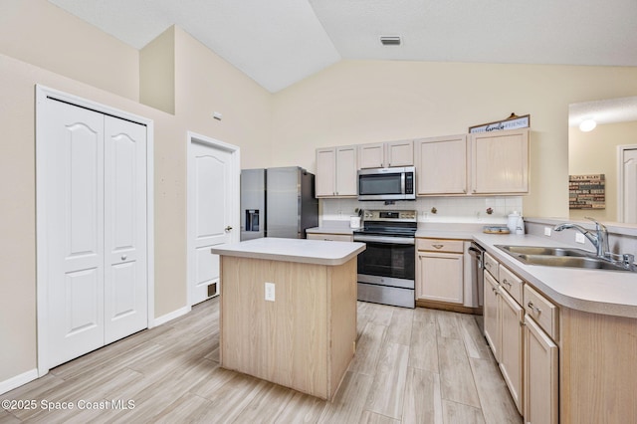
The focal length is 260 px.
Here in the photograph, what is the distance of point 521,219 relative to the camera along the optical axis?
307 cm

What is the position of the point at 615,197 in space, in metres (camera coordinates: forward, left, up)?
(3.15, -3.56, 0.17)

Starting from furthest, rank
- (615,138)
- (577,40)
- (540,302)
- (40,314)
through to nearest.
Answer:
(615,138)
(577,40)
(40,314)
(540,302)

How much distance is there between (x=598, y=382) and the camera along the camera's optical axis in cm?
95

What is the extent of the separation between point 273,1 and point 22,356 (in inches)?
148

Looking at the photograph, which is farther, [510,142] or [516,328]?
[510,142]

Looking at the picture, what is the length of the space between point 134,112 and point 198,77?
1.04 metres

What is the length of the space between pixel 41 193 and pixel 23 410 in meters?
1.39

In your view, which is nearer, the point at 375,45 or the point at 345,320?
the point at 345,320

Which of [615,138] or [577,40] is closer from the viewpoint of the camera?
[577,40]

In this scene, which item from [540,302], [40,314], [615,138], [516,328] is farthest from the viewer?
[615,138]

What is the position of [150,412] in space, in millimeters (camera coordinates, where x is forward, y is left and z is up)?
(1572, 1002, -1198)

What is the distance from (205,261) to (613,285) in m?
3.55

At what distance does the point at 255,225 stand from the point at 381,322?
221 centimetres

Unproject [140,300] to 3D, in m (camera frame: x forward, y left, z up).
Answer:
(2.61, 1.76, -0.87)

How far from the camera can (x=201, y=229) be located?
3.33 m

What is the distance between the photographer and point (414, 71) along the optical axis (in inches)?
147

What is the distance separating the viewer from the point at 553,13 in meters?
2.21

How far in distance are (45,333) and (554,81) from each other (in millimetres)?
5454

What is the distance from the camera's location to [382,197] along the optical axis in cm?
351

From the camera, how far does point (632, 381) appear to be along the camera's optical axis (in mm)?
917

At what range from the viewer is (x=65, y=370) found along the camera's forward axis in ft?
6.51

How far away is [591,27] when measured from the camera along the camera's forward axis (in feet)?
7.46
